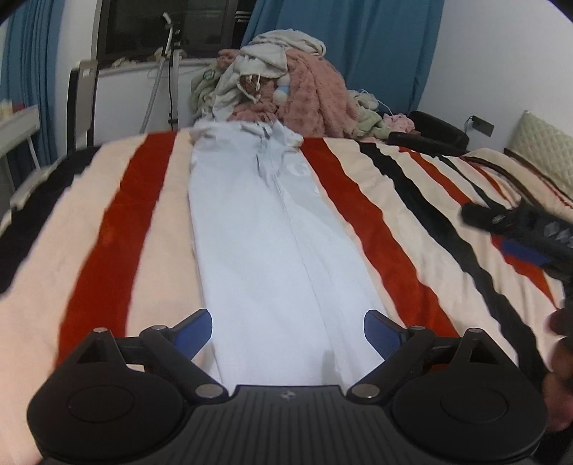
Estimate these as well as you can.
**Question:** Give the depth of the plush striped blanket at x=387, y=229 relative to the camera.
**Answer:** 0.479 m

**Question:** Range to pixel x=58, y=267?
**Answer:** 0.266 m

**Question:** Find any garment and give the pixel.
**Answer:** x=272, y=250

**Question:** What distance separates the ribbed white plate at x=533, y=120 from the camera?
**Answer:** I can't see the ribbed white plate here.

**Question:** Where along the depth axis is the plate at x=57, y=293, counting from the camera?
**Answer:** This photo doesn't show any plate.

